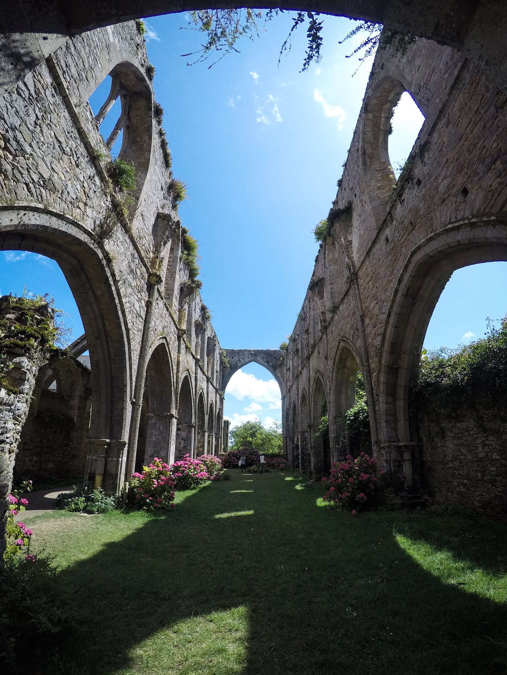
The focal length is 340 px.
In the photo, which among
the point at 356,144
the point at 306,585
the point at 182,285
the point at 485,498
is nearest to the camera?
the point at 306,585

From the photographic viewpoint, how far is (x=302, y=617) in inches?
115

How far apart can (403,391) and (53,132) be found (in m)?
7.77

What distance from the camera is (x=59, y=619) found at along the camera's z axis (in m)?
2.48

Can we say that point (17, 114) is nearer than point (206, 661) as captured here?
No

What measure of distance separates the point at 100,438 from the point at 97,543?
107 inches

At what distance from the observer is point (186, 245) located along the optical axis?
13.9 metres

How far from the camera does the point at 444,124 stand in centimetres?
512

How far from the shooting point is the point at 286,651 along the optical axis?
2.47m

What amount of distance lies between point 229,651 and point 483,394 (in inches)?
215

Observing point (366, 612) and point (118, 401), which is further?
point (118, 401)

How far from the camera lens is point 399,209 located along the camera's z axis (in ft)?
22.6

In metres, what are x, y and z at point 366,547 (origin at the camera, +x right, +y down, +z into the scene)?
(1.55, 2.90, 4.73)

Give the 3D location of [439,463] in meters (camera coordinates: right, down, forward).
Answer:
(3.72, 2.52, 6.85)

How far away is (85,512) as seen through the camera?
253 inches

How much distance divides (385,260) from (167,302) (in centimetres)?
678

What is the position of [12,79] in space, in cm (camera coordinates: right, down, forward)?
(-182, -195, 259)

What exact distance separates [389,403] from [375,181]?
18.4 feet

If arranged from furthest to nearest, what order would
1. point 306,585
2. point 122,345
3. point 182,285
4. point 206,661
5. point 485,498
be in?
point 182,285 → point 122,345 → point 485,498 → point 306,585 → point 206,661

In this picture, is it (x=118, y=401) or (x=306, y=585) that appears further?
(x=118, y=401)

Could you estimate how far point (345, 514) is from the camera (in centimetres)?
694

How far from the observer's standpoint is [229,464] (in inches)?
935

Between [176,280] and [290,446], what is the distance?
53.6 ft
